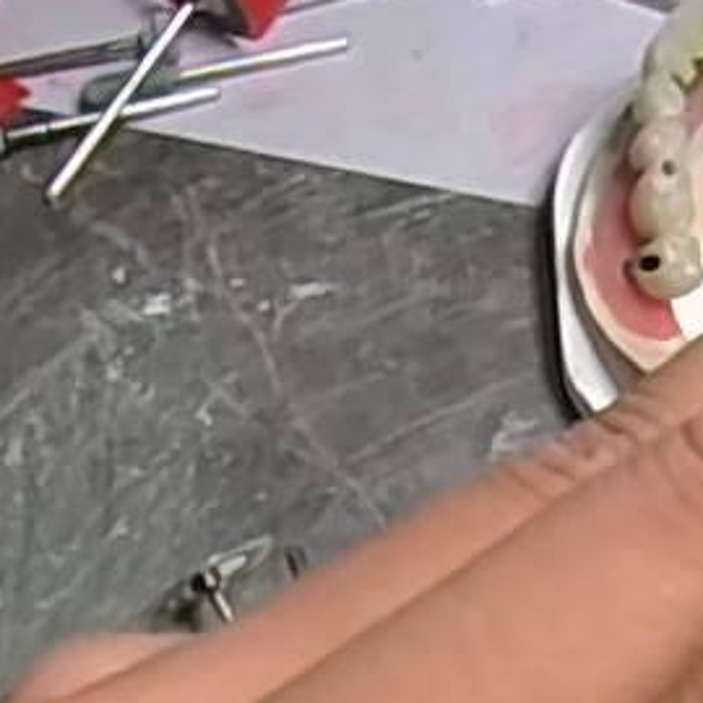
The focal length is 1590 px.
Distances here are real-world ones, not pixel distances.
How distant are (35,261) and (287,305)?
0.140ft

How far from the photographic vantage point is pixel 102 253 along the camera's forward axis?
10.42 inches

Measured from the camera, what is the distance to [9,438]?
0.248m

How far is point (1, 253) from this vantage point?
0.266m

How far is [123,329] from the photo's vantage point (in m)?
0.257

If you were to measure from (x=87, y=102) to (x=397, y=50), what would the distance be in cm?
5.5

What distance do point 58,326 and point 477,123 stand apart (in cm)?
8.0

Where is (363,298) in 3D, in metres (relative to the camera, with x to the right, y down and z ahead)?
(0.002, -0.009, 0.259)

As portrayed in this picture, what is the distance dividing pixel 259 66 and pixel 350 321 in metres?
0.055

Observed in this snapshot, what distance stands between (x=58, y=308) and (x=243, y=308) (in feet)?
0.098

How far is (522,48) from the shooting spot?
0.286 metres

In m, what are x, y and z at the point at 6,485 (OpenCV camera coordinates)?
(-0.052, 0.021, 0.244)

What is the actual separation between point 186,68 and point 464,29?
0.165 ft

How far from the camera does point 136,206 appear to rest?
0.882ft

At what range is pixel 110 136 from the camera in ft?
0.903

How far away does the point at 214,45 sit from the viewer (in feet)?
0.935

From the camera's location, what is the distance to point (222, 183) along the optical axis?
0.270 m

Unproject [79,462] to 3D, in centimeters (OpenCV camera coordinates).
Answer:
(-4.2, 1.7, 24.5)
